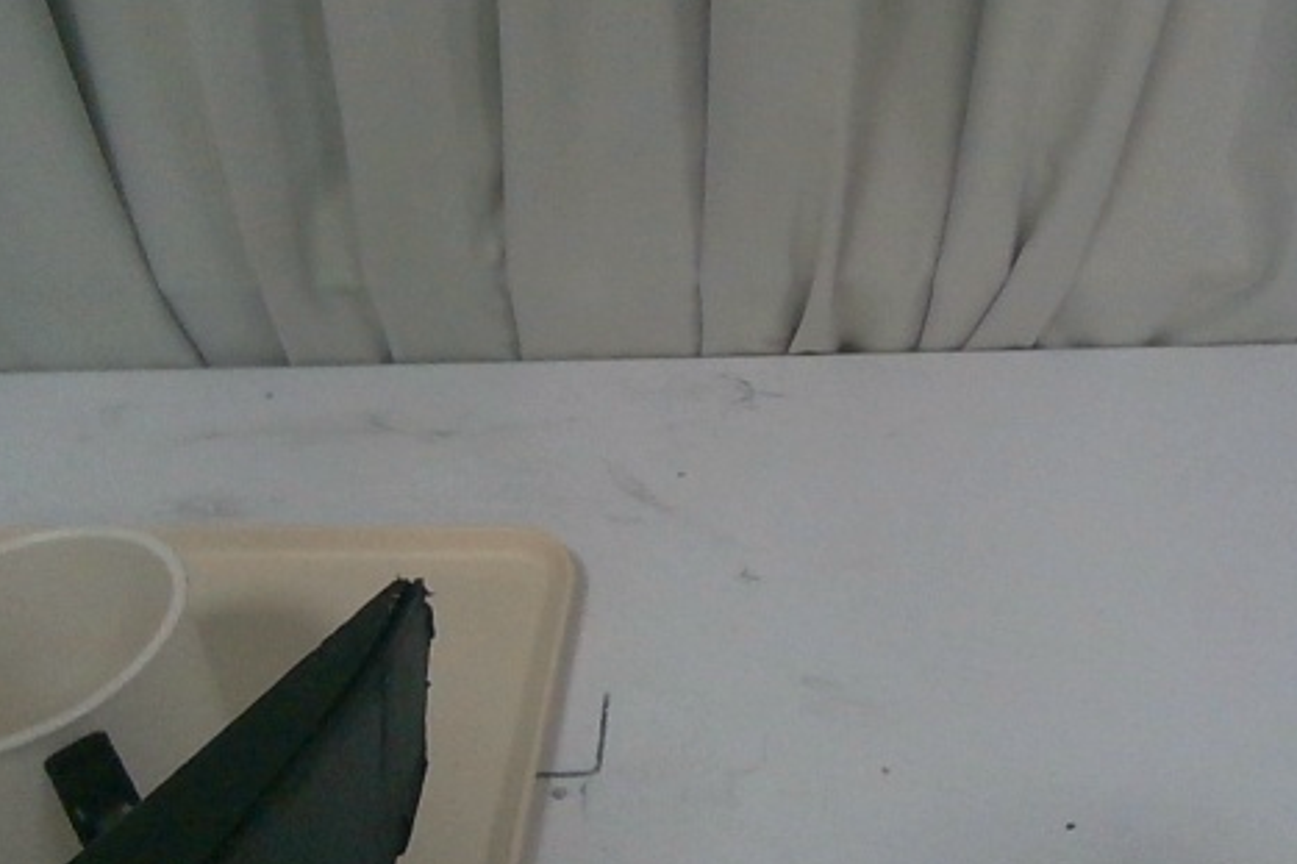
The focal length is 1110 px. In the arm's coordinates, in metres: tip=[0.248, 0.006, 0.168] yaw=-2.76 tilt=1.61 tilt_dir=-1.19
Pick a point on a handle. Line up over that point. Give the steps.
Handle: at (93, 787)
Spot straight below the gripper: below the image
Gap right in the image: about -0.189 m
Gap up in the image: about 0.129 m
Image right, in the arm's axes = (cos(yaw), sin(yaw)) = (cos(-2.76), sin(-2.76)) = (-0.928, -0.372)
Image up, in the arm's axes = (-sin(yaw), cos(yaw)) = (0.372, -0.928)
Move = gap right * image right + gap up * image up = -0.189 * (-0.928, -0.372) + 0.129 * (0.372, -0.928) = (0.223, -0.049) m
New position = tip + move = (0.248, 0.006) + (0.223, -0.049) = (0.471, -0.043) m
Distance to move = sqrt(0.223^2 + (-0.049)^2) = 0.228 m
Lined up already (within 0.02 m)? 0.228 >= 0.02, so no
